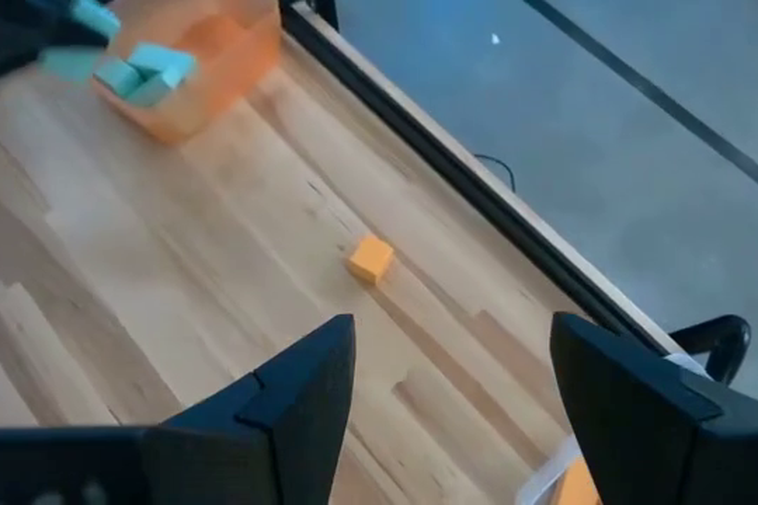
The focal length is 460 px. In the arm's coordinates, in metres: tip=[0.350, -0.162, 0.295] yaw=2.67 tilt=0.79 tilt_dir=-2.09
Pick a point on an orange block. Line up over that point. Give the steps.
Orange block: pixel (371, 258)
Spot straight below the gripper: (407, 423)
Gap right in the picture ≈ -0.036 m
Gap up in the picture ≈ 0.137 m
Picture right, in the arm's axes = (cos(yaw), sin(yaw)) = (cos(2.67), sin(2.67)) = (-0.891, 0.454)
Picture up, in the arm's axes = (-sin(yaw), cos(yaw)) = (-0.454, -0.891)
Move = gap right * picture right + gap up * picture up = -0.036 * (-0.891, 0.454) + 0.137 * (-0.454, -0.891) = (-0.030, -0.138) m
Target = tip + move = (0.350, -0.162) + (-0.030, -0.138) = (0.320, -0.300) m
Distance to move = sqrt((-0.030)^2 + (-0.138)^2) = 0.141 m
Lined up already (within 0.02 m)? 0.141 >= 0.02, so no
